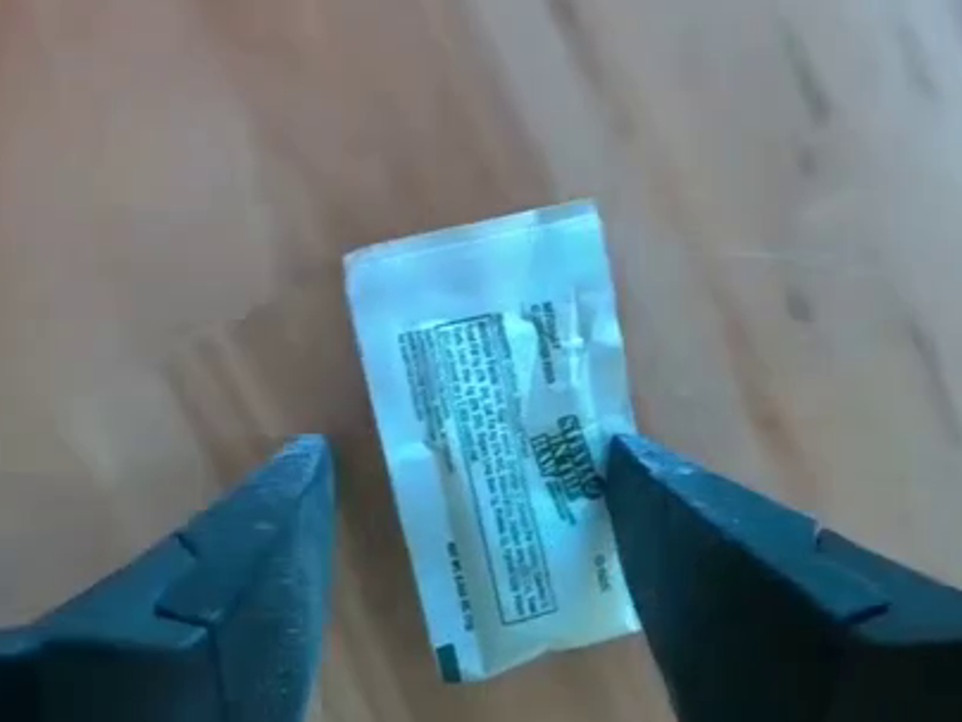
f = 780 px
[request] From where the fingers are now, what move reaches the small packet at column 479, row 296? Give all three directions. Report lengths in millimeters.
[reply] left 2, up 26, back 5
